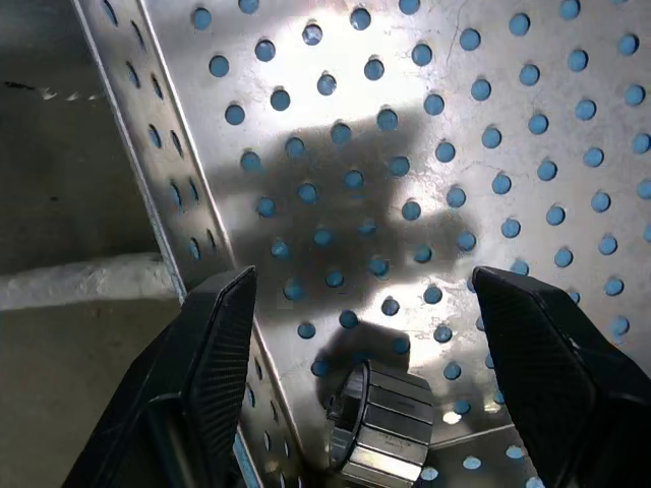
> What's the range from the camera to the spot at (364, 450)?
~123 mm.
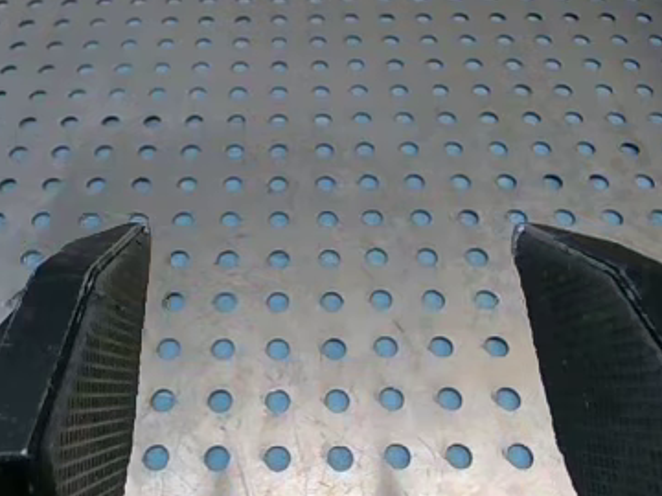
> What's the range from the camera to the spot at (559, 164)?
~249 mm.
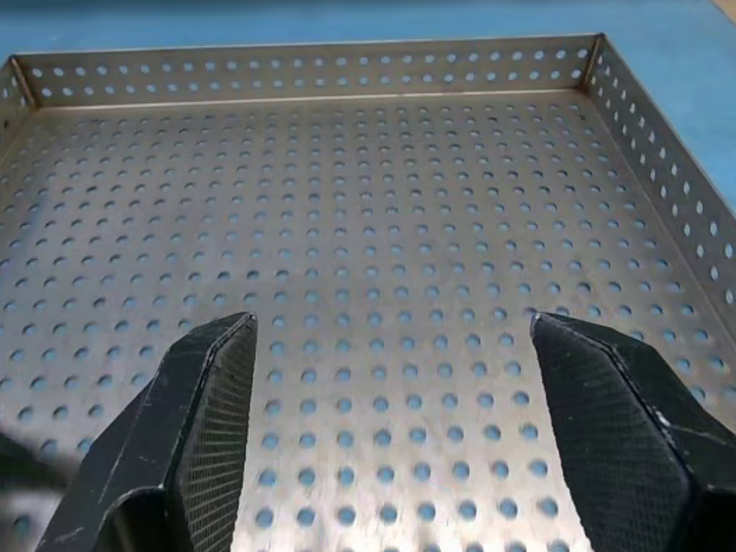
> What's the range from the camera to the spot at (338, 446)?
~199 mm.
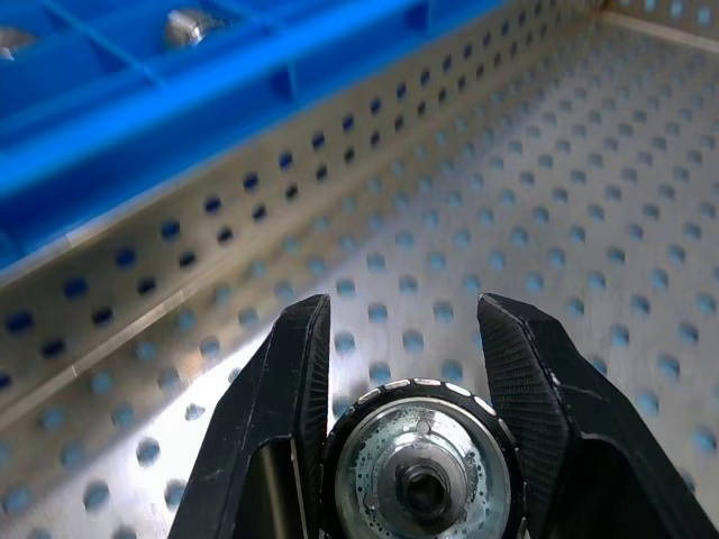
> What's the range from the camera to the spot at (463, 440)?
~78 mm.
